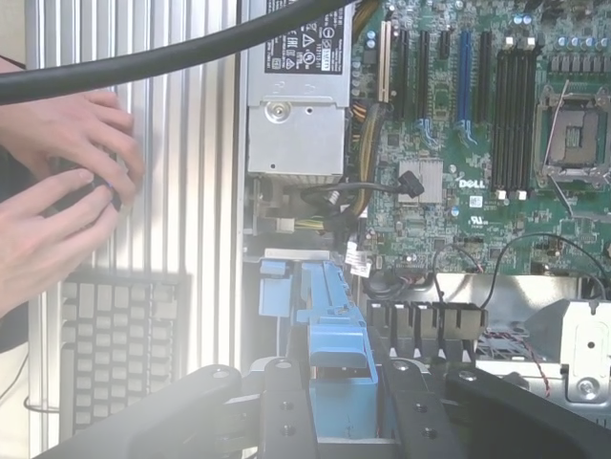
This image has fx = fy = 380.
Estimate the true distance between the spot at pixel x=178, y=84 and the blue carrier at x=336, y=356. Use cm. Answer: 39.1 cm
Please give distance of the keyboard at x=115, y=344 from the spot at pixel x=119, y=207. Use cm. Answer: 14.7 cm
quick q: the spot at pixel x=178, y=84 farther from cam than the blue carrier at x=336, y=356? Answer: yes
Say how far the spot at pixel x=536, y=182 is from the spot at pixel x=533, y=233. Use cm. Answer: 5.4 cm
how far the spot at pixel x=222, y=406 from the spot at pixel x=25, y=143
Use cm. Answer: 36.9 cm
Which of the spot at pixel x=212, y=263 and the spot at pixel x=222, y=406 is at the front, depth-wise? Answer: the spot at pixel x=222, y=406
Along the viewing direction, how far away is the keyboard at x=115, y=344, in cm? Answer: 39.7 cm
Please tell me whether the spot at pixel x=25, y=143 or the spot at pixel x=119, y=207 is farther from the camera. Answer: the spot at pixel x=119, y=207
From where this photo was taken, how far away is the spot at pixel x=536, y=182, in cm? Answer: 38.6 cm
